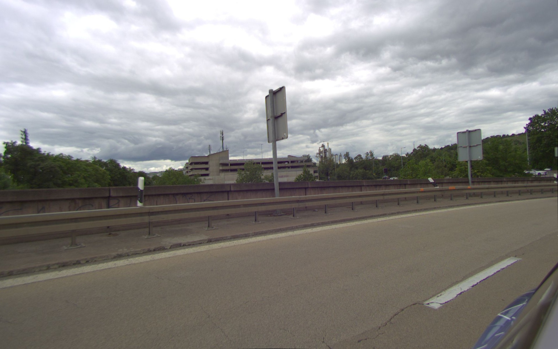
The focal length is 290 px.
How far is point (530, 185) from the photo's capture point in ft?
53.4

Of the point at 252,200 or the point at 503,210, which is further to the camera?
the point at 503,210

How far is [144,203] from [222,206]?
1888mm

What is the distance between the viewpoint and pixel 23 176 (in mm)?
44748

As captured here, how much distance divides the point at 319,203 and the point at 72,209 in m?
6.08

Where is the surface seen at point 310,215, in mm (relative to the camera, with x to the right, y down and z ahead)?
(1060, 1289, 8619)

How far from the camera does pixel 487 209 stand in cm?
1051

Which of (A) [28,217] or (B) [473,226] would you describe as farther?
(B) [473,226]

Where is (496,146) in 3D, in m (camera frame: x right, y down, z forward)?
(40.09, -4.32, 52.36)

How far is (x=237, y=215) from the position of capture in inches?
331

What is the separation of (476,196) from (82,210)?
16627 mm

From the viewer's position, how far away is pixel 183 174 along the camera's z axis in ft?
143

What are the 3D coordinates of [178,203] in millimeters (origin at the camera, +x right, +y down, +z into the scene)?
(-2040, 648, 6049)

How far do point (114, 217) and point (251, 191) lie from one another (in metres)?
4.07

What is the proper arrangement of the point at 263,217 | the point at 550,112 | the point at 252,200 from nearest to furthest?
1. the point at 252,200
2. the point at 263,217
3. the point at 550,112

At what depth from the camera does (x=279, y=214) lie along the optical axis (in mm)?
8700

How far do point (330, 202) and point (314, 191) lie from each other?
1.52 meters

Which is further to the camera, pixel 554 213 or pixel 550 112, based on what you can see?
pixel 550 112

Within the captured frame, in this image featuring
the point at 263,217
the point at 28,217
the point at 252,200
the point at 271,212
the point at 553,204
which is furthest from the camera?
the point at 553,204

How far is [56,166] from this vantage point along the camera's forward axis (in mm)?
46231

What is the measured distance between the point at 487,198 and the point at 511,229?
8045 millimetres

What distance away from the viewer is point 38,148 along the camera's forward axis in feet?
161

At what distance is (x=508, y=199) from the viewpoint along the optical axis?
14.2 metres
